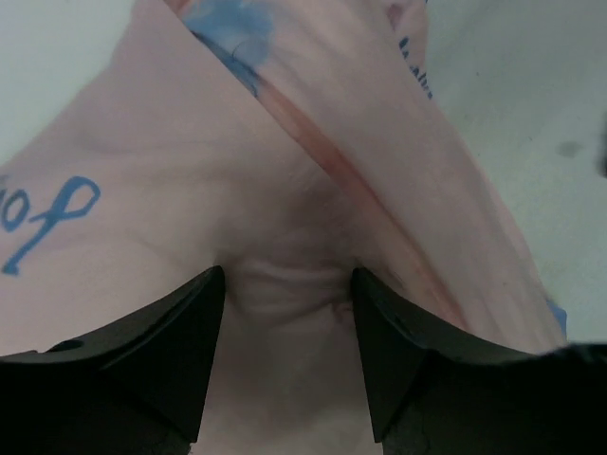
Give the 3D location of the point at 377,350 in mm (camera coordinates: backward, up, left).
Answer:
(-103, -33, -20)

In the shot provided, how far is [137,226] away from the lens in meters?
0.153

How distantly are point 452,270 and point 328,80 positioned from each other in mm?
94

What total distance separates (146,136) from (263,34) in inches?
2.57

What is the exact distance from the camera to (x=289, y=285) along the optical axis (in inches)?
5.95

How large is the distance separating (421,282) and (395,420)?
7.9cm

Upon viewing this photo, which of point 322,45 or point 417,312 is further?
point 322,45

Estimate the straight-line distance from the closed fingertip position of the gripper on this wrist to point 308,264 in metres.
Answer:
0.008

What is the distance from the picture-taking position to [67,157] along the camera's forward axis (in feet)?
0.526

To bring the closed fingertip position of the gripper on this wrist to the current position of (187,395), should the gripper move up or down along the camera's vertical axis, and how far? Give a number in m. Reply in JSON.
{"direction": "down", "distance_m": 0.028}

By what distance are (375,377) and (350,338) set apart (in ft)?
0.168

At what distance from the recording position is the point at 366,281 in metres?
0.127

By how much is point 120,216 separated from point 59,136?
0.164ft

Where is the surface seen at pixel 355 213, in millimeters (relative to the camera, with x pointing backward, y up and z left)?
(-151, 7, -20)

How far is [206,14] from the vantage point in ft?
0.515

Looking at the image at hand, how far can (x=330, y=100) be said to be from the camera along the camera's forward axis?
14.9cm

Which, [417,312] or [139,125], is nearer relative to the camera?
[417,312]

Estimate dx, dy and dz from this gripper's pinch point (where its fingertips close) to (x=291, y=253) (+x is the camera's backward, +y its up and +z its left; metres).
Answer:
(-0.001, 0.008, 0.000)

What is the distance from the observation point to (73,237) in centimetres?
15.5

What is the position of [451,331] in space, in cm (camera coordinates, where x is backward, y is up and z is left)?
(-8.4, -2.2, -3.3)

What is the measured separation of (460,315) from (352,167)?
78 mm

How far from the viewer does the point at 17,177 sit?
16.0cm

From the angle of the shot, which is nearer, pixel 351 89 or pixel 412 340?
pixel 412 340

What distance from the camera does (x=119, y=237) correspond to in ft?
0.502

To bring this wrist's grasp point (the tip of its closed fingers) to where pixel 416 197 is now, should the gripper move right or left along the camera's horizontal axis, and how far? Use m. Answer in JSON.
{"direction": "right", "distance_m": 0.052}
